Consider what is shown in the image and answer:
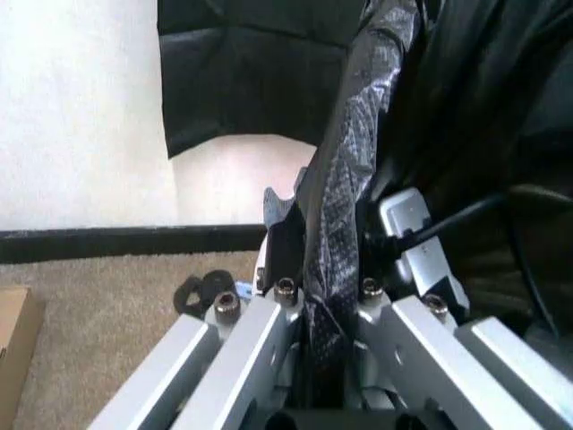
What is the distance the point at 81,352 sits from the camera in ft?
1.39

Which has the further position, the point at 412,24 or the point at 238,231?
the point at 238,231

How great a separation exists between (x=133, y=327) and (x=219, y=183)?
0.22 metres

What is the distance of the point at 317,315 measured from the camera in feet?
0.28

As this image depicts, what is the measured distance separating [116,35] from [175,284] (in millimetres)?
311

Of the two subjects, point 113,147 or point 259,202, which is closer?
point 113,147

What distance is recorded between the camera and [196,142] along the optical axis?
0.39 m

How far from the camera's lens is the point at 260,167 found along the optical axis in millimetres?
503

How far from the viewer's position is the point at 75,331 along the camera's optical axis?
0.44 meters

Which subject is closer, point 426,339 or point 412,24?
point 426,339

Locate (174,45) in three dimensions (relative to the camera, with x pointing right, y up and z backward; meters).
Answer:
(-0.120, 0.140, -0.310)

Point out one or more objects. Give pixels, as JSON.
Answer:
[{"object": "garbage bag", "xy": [345, 179]}]

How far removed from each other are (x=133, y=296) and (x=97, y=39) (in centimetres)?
30.2

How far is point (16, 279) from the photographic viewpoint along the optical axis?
455mm

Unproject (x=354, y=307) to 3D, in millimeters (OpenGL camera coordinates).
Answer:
(21, -21, -89)

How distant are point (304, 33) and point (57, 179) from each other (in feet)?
1.26

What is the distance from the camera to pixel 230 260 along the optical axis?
57.9cm

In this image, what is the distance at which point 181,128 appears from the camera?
14.22 inches
